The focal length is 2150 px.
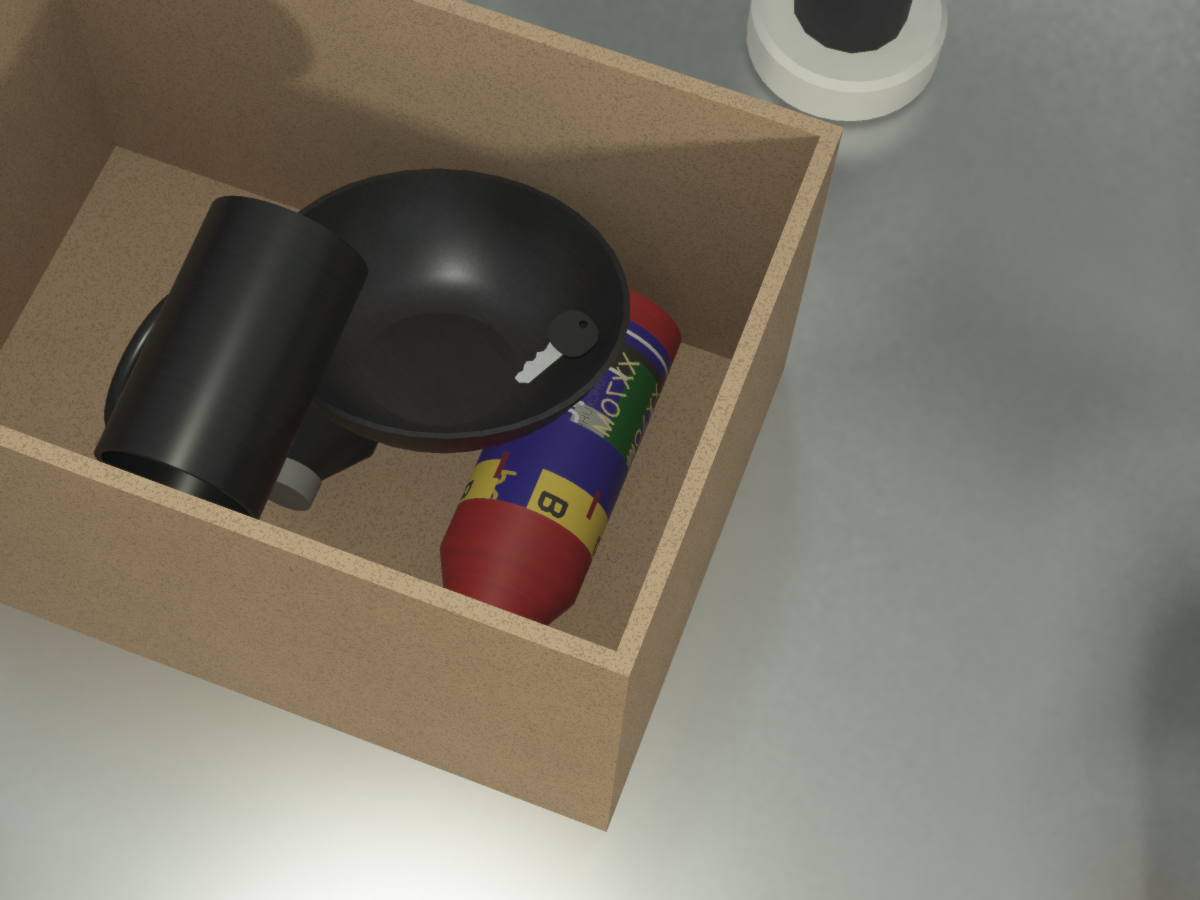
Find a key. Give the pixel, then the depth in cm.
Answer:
[562, 344], 96.1 cm

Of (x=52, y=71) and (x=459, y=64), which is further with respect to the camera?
(x=52, y=71)

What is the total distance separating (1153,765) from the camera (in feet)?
3.346

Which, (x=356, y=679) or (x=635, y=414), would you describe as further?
(x=635, y=414)

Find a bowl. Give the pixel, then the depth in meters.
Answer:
(463,308), 1.009 meters

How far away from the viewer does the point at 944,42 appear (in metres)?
1.191

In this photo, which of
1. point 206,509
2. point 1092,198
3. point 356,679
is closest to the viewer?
point 206,509

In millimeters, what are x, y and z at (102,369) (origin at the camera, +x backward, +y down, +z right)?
(-1085, -41, -251)

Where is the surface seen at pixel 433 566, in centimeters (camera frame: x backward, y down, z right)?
(-104.7, 5.7, -8.1)

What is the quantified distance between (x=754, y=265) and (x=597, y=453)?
0.377 ft

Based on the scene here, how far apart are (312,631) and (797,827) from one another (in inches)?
10.15

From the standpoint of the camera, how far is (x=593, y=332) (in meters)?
0.964

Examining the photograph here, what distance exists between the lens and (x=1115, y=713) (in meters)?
1.030

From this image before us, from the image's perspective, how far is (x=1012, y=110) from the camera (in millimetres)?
1174

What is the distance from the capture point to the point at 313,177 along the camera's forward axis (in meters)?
1.093

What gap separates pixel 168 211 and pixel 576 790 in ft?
1.275

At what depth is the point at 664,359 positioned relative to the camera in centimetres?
104.5

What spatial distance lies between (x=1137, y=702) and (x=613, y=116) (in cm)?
37.8

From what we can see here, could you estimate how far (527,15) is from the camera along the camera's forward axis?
1.189m
